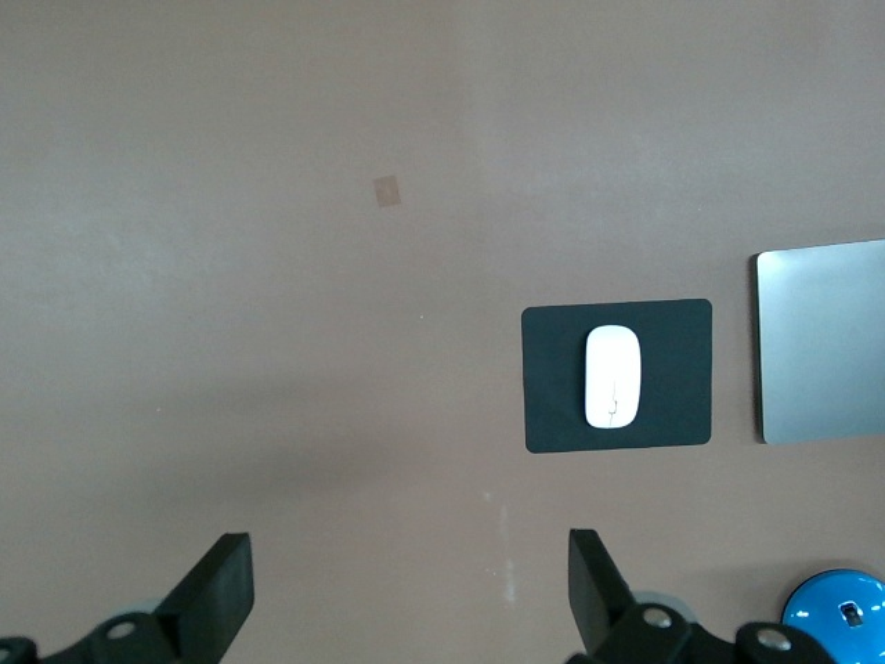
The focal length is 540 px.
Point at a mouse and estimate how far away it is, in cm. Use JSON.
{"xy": [611, 376], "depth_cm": 57.0}
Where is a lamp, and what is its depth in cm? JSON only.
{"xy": [835, 617], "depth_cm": 59.7}
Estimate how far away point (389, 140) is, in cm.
55.5
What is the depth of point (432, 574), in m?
0.61
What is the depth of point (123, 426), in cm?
59.0
